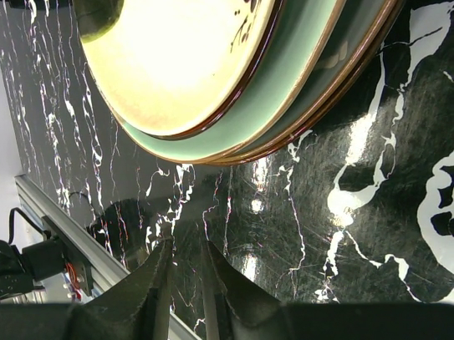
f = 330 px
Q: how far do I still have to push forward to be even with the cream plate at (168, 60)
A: Around 8.0cm.
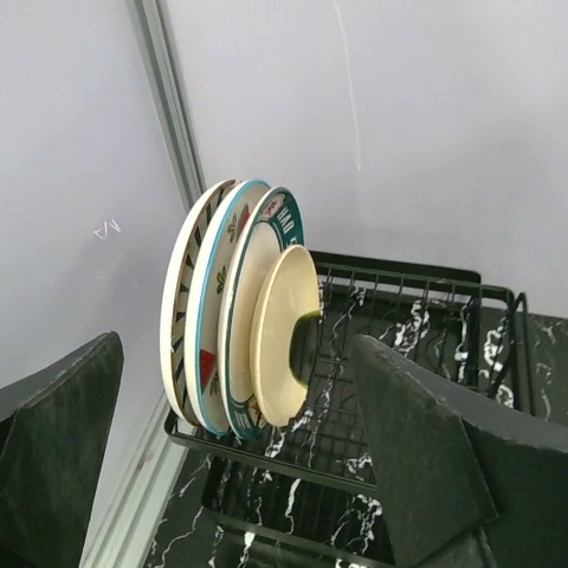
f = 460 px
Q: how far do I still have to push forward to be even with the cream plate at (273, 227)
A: Around 21.5cm.
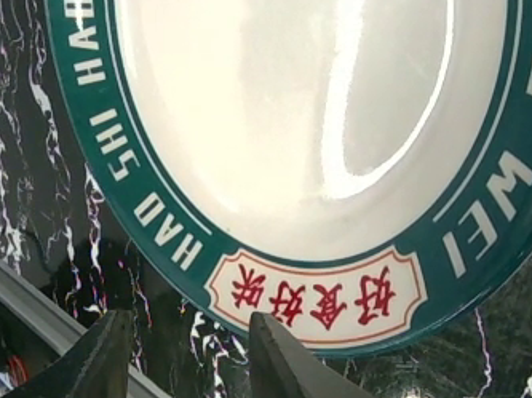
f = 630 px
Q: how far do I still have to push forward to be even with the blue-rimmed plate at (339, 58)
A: Around 7.9cm.
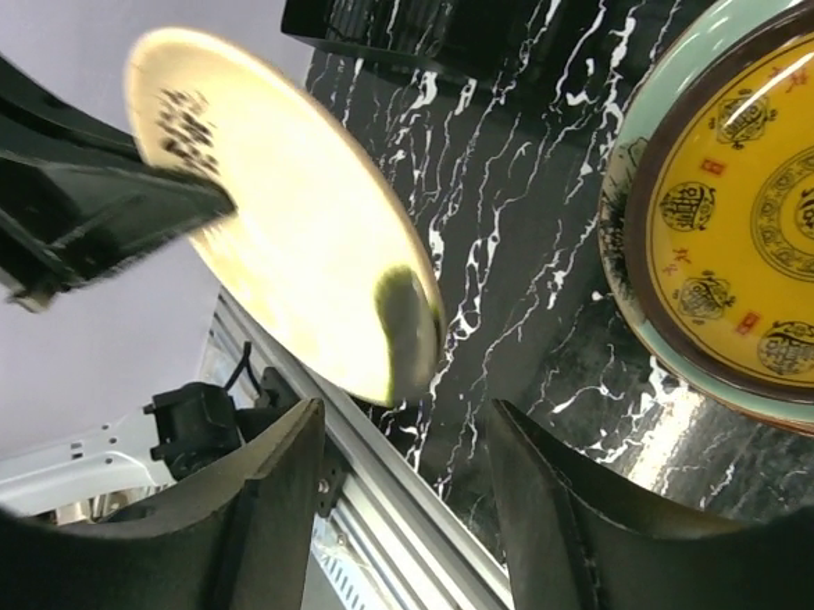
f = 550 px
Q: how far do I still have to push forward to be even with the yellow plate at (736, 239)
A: Around 9.9cm.
